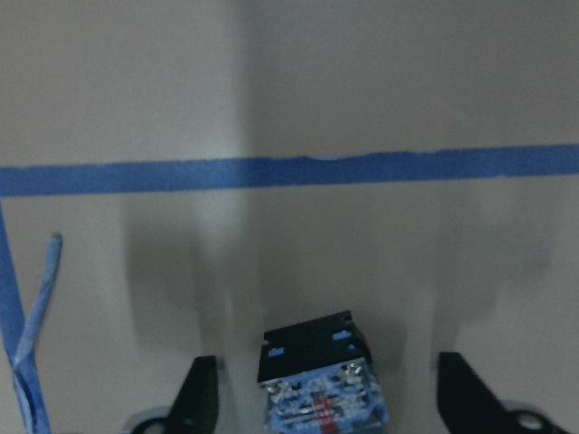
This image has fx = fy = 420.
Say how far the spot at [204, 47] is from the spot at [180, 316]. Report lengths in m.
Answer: Around 0.093 m
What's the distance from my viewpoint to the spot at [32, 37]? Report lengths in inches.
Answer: Around 5.0 in
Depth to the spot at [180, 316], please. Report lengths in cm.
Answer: Around 15.2 cm
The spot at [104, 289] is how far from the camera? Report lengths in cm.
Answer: Around 14.8 cm
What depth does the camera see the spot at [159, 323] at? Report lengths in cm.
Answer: Around 15.3 cm
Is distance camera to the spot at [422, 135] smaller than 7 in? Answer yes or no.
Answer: Yes
